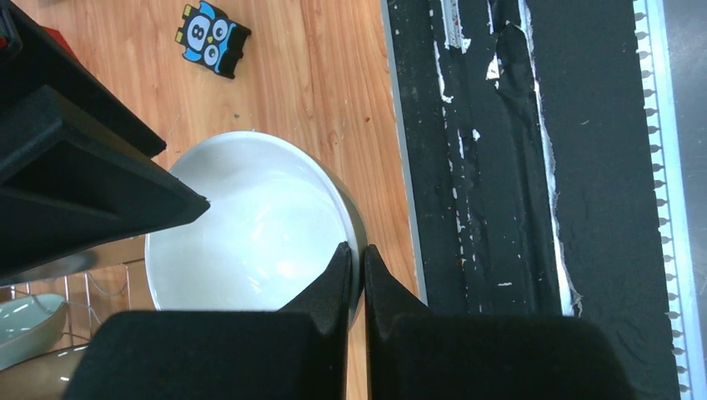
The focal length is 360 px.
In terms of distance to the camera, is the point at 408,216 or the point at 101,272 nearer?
the point at 408,216

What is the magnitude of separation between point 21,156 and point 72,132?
0.039 ft

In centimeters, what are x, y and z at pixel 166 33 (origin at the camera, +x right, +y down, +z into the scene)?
(-20.0, -17.6, 36.8)

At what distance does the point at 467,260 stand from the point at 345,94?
0.158 metres

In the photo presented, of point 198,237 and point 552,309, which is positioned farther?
point 552,309

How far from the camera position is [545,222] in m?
0.232

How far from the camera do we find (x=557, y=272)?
0.230 meters

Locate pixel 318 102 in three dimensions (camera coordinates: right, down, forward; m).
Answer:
(-0.034, -0.083, 0.298)

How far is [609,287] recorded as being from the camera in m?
0.218

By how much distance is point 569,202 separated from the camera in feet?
0.734

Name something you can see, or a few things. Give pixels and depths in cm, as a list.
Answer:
- black strip (492, 167): 24.4 cm

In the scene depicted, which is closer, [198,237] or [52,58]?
[52,58]

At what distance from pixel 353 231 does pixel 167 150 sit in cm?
32.5

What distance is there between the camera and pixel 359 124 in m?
0.284

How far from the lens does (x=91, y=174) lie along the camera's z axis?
11.1cm

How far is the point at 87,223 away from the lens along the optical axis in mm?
122

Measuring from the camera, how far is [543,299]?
23.6 centimetres

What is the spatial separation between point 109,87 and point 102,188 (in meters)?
0.384
